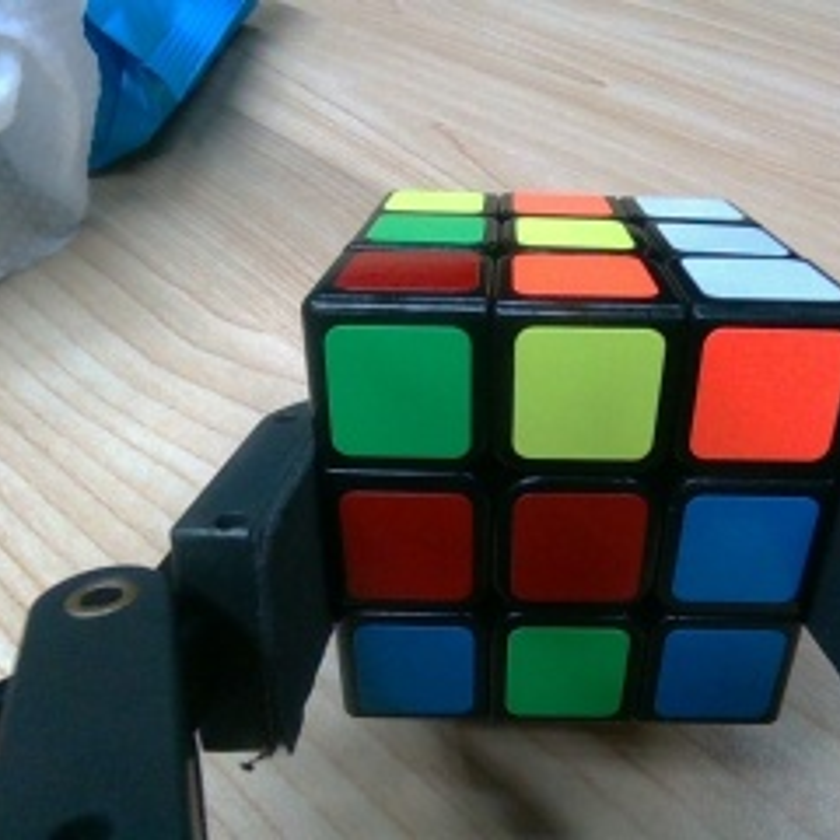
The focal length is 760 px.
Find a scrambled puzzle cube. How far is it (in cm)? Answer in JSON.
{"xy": [586, 467], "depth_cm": 8.0}
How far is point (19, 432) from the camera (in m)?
0.152
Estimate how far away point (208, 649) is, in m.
0.067
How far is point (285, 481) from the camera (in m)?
0.073
